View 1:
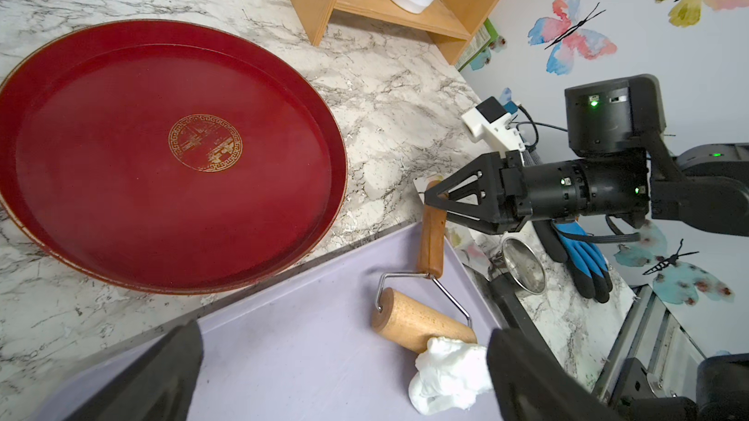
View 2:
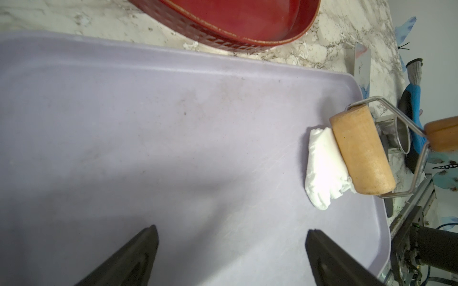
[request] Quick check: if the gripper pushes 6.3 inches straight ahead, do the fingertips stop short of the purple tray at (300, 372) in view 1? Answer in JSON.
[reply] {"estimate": false}
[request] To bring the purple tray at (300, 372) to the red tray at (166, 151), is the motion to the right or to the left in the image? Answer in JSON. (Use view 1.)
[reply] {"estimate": "left"}
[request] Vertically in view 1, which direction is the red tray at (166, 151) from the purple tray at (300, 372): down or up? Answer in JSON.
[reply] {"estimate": "up"}
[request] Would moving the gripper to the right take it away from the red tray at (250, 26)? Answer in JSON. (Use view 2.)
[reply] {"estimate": false}
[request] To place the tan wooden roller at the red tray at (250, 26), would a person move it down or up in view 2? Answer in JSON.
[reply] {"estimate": "up"}
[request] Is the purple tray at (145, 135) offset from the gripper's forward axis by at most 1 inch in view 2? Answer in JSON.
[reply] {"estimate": false}
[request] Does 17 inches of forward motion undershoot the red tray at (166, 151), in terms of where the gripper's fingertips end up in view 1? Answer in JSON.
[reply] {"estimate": false}
